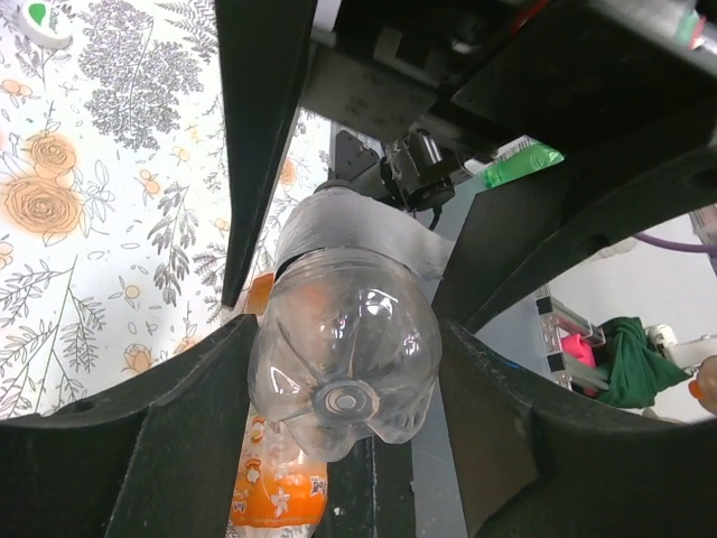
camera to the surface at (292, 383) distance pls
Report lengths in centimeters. 12.0 centimeters
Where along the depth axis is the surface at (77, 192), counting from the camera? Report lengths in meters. 0.301 meters
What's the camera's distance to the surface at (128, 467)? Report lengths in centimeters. 6.4 centimeters
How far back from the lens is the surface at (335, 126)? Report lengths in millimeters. 548 millimeters
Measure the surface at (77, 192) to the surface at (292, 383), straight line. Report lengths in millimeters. 264 millimeters
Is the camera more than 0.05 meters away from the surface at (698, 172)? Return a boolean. True
